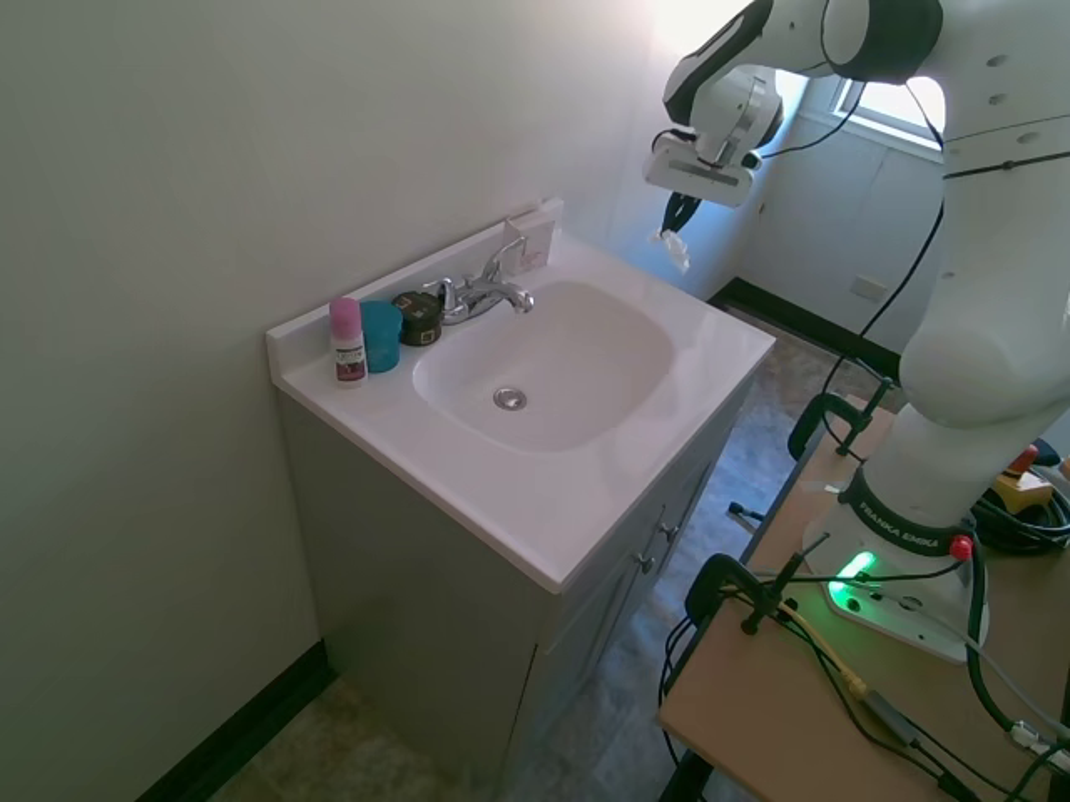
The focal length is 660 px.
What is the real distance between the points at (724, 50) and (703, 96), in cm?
9.0
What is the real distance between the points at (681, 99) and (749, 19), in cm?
15.5
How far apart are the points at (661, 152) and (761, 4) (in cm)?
32.3
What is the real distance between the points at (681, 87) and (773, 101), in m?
0.139
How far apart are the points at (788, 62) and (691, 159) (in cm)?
32.0
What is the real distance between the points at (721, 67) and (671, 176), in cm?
27.6
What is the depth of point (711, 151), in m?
1.088
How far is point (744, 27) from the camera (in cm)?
81.4
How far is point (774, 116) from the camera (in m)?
0.962
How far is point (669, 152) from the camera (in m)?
1.107
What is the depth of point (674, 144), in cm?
110.9
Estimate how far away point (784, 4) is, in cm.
77.7
